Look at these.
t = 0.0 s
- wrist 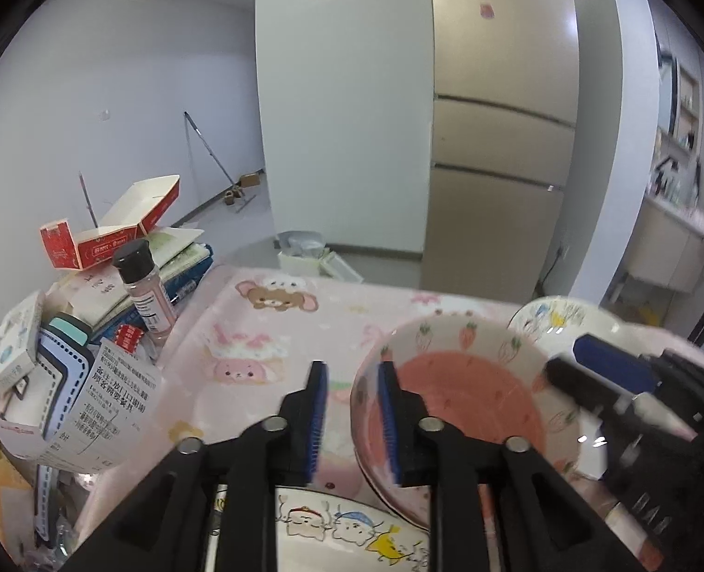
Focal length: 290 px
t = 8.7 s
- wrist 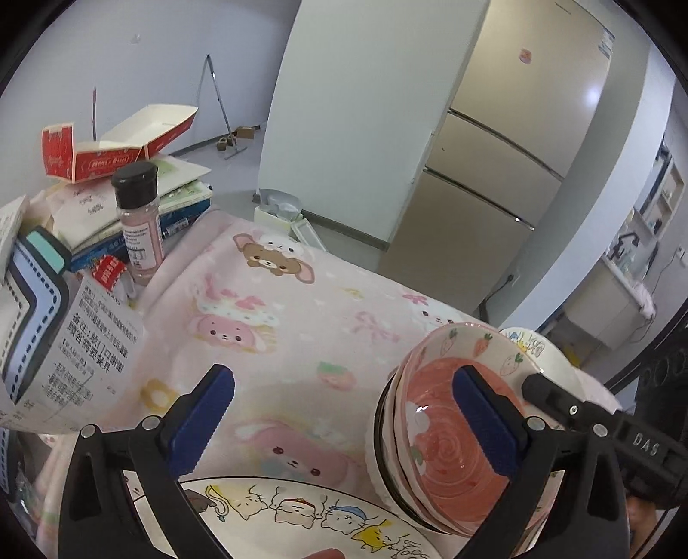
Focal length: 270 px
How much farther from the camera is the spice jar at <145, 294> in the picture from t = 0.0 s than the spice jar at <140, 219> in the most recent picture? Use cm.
5.5
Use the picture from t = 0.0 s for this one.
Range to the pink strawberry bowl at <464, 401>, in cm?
15.5
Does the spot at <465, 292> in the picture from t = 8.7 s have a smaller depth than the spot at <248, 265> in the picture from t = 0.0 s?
Yep.
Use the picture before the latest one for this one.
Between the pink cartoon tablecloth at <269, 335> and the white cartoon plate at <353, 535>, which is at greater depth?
pink cartoon tablecloth
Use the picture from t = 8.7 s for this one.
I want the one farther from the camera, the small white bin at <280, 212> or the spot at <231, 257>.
small white bin at <280, 212>
